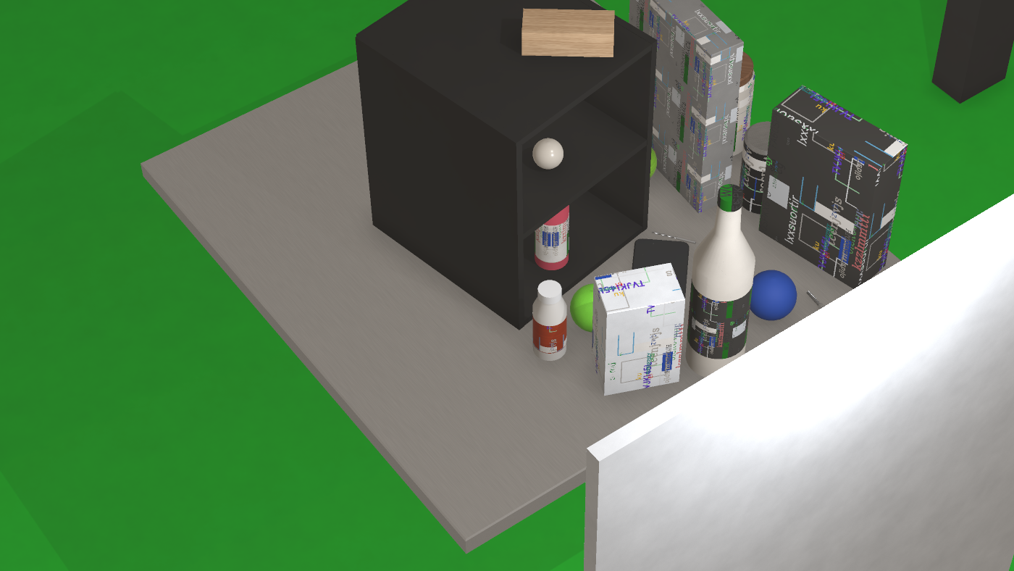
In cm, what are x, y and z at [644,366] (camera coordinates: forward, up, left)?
(250.6, -10.2, -17.4)

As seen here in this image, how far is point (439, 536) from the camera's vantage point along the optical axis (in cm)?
322.9

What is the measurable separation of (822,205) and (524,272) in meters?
0.406

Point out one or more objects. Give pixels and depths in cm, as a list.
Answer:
- box (692, 95): 262.1 cm

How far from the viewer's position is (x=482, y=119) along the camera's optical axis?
7.828 ft

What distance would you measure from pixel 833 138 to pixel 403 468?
685 millimetres

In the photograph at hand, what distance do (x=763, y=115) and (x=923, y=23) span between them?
0.443 metres

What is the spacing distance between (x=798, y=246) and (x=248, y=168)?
78.3cm

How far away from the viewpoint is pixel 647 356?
2.494 metres

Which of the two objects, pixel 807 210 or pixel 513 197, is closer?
pixel 513 197

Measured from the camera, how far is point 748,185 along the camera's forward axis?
2.710m

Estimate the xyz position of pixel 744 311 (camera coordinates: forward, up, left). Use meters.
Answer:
(2.470, -0.032, -0.296)

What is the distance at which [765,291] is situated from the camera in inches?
101.12

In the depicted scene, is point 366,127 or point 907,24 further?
point 907,24

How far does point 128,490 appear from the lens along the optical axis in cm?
330.0

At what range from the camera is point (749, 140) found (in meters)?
2.668

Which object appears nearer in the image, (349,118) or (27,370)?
(349,118)

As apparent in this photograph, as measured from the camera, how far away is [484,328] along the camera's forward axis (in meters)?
2.612
